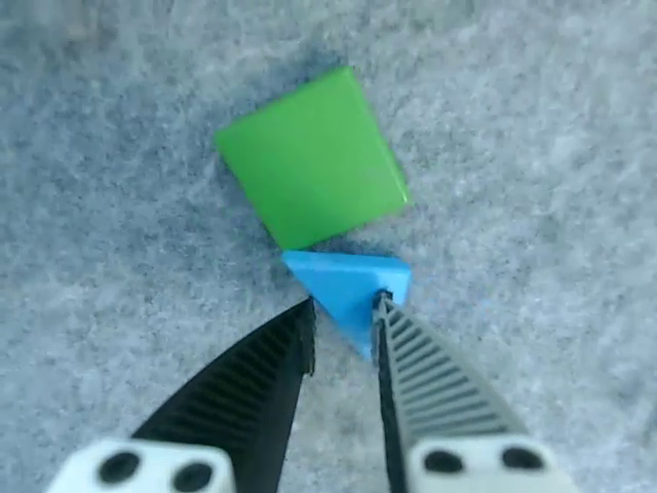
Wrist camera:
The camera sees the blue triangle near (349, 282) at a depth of 120 mm.
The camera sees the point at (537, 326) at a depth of 132 mm.
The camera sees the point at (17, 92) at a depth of 117 mm.
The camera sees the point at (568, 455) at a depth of 149 mm.
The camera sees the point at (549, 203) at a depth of 118 mm.
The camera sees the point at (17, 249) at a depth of 133 mm.
